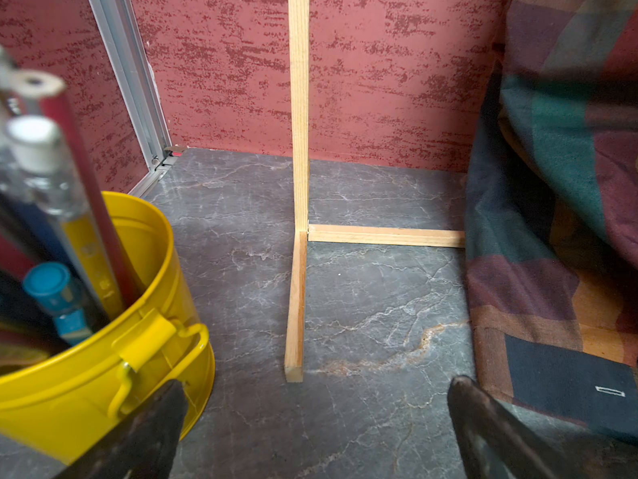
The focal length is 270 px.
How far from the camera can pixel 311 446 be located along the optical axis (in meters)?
0.166

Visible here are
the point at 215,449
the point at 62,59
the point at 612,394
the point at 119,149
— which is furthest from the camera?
the point at 119,149

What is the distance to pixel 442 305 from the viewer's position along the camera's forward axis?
24.7 centimetres

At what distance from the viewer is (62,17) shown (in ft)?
0.916

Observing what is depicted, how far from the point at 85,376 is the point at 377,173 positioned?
377 mm

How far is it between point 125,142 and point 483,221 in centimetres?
46.3

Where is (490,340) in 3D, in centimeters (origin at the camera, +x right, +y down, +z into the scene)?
(13.6, 7.5, 21.7)

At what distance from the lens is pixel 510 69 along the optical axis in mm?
228

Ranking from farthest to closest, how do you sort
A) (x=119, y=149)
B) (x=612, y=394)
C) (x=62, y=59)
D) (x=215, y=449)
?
(x=119, y=149), (x=62, y=59), (x=612, y=394), (x=215, y=449)

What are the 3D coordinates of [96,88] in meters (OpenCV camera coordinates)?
(-0.272, -0.173, 0.327)

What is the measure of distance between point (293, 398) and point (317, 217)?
0.185m

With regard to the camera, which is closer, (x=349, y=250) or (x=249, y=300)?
(x=249, y=300)

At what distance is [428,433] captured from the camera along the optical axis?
0.176 m

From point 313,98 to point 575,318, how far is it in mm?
367

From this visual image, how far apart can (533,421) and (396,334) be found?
10.0cm

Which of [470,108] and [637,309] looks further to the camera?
[470,108]

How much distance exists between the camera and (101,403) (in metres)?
0.099

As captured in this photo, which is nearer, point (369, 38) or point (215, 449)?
point (215, 449)

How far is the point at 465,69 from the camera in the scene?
0.349 meters

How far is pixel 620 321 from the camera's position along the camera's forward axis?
20.9cm

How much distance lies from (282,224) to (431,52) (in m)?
0.277

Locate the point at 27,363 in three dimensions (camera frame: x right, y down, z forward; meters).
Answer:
(-0.086, 0.034, 0.079)

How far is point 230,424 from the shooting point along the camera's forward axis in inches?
6.72
